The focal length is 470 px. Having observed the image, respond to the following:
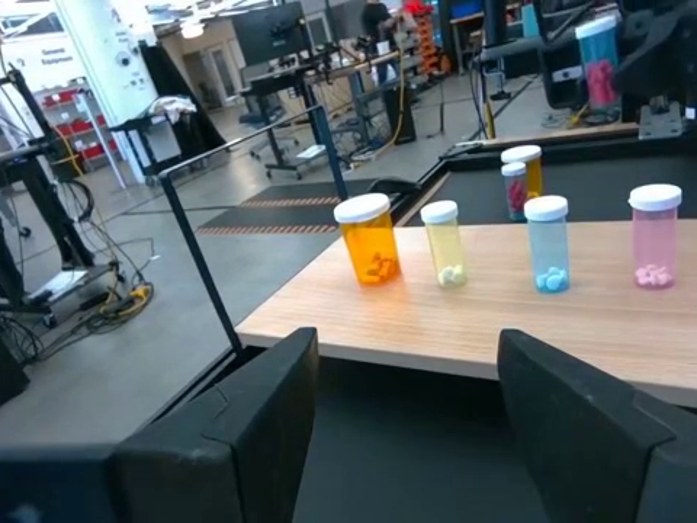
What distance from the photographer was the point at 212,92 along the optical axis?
4.017 m

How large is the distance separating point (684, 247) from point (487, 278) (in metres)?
0.137

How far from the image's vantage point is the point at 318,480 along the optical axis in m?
0.277

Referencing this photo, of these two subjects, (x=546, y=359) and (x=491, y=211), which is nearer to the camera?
(x=546, y=359)

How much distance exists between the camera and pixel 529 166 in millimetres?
515

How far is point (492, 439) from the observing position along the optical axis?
0.886 ft

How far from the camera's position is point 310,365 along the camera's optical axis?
0.096m

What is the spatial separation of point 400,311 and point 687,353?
17.4 centimetres

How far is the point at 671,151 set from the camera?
0.559 meters

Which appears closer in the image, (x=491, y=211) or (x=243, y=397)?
(x=243, y=397)

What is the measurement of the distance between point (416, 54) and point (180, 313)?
267.9cm

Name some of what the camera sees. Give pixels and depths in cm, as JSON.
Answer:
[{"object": "yellowish", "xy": [443, 243], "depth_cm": 34.9}]

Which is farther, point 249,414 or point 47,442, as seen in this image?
point 47,442

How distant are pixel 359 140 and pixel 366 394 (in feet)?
10.799

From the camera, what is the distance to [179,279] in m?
2.439

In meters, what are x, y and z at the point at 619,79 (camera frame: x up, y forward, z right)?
(0.135, 0.338, 0.200)

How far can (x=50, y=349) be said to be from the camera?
2.123 metres

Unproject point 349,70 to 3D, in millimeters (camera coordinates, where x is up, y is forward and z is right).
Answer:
(1317, 3251, 6)
